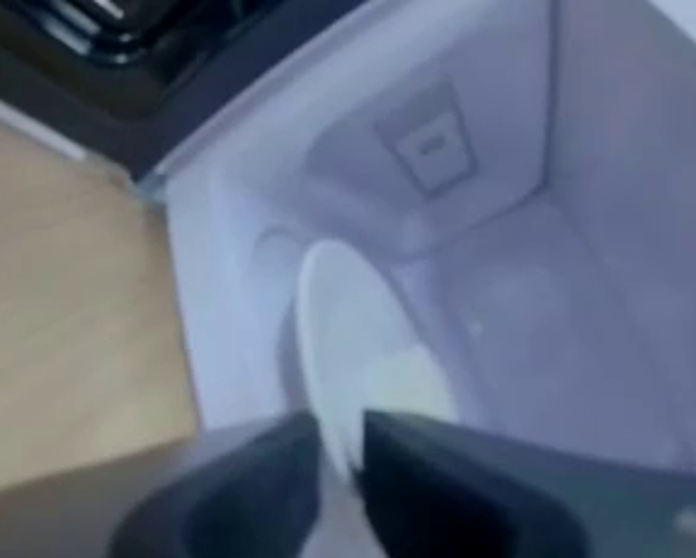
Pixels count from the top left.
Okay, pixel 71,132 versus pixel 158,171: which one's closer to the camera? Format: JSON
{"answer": "pixel 71,132"}
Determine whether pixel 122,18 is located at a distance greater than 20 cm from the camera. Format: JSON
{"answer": false}
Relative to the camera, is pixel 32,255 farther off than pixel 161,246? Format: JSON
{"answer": false}
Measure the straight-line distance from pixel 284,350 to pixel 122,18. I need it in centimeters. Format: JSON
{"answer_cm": 14.2}
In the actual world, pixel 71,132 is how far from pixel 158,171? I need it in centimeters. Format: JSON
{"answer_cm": 4.3}
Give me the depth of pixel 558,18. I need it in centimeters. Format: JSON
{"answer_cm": 12.2}
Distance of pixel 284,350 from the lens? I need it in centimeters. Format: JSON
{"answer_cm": 14.4}
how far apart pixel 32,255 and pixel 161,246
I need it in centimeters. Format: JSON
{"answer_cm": 6.2}
